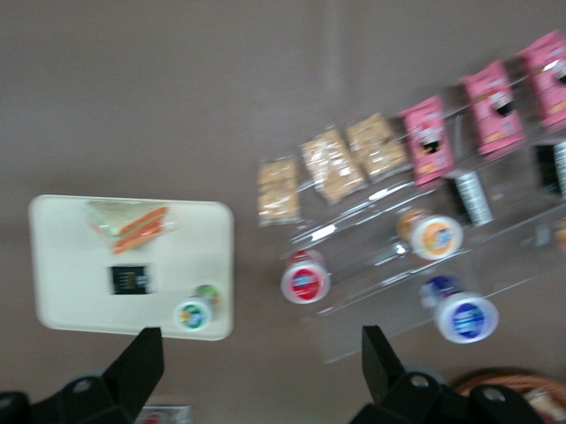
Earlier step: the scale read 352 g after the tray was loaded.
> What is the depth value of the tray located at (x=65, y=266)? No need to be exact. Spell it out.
Sixty-five centimetres.
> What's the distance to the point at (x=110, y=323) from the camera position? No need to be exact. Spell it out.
Sixty-six centimetres.
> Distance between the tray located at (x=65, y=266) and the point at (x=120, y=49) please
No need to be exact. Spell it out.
Forty-two centimetres.
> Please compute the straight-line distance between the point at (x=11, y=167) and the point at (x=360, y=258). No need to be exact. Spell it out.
Sixty-seven centimetres.
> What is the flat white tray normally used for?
It is normally used for holding or carrying food and other small items.
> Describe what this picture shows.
A slightly blurry view from above shows a white tray holding a wrapped sandwich, a small black packet and a round-lidded container, beside a clear rack of packaged snacks and more containers, with black gripper fingers at the bottom edge.
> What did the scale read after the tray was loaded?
352 g
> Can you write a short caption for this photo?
A robot gripper above a tray of food and a clear rack of packaged snacks.
